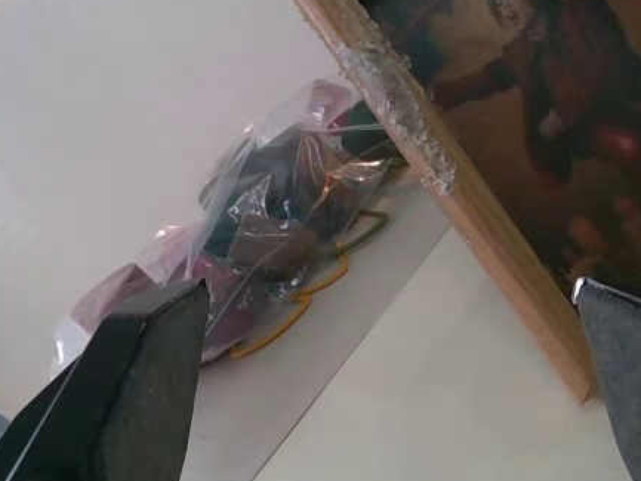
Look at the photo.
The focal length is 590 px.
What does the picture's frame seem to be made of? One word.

Wood

What's the as-the-crow-flies distance from the portrait at (x=585, y=119) to the spot at pixel (x=546, y=401)? Report lengths in cm. Digits only.

9.1

What distance is the portrait at (x=585, y=119) from the camera at? Report lengths in cm. Digits only.

17.6

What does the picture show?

Between two dark gripper fingers, a wood-edged painting rests near a clear plastic bag of colourful items on a pale surface.

Report the depth value at the spot at pixel (x=175, y=428). Report lengths in cm. Digits only.

8.6

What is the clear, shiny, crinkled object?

A plastic bag

